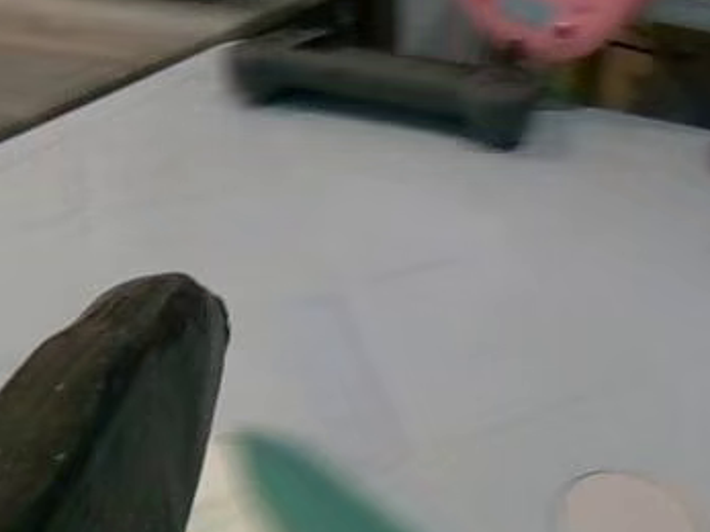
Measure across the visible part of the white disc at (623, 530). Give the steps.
True size ≈ 4.6 cm
Opposite edges: (559, 530), (696, 530)
Apparent size = 696 − 559 = 137 px
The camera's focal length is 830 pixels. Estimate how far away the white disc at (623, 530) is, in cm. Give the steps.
Depth = focal length × true size ÷ apparent size = 830 × 4.6 ÷ 137 = 27.9 cm
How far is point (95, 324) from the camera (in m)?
0.080
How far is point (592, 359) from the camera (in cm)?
34.6
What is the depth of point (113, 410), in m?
0.068
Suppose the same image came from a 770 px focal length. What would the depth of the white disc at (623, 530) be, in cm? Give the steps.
Depth = focal length × true size ÷ apparent size = 770 × 4.6 ÷ 137 = 25.9 cm
